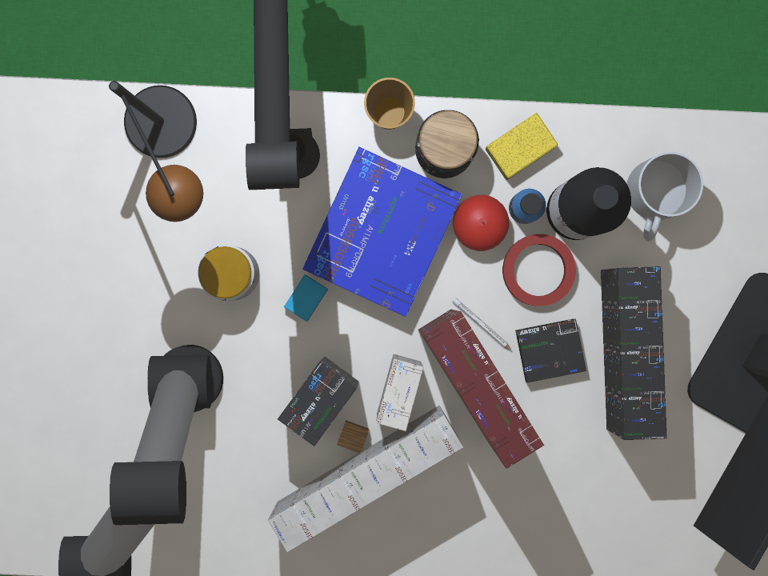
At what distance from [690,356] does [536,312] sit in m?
0.236

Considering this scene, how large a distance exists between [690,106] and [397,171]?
3.719ft

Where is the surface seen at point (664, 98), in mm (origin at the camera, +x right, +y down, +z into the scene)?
(574, -387, 3123)

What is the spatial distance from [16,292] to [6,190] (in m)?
0.152

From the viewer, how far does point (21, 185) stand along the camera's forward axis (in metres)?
2.250

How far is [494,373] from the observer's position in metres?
1.938

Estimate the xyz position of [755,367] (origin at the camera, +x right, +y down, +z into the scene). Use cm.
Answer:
(52.6, 11.3, 216.0)

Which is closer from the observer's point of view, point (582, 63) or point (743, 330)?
point (743, 330)

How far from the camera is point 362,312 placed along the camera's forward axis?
2249 millimetres

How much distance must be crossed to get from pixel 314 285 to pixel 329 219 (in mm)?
102

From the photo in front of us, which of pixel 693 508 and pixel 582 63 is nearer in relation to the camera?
pixel 693 508

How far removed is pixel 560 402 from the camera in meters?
2.248

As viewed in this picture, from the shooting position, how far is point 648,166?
2245 millimetres

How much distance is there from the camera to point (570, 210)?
200.8cm

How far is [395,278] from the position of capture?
2188 millimetres

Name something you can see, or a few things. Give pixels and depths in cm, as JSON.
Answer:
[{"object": "block", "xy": [353, 437], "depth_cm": 221.9}, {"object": "ball", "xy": [182, 190], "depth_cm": 185.2}]

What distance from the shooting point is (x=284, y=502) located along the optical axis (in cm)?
216.4
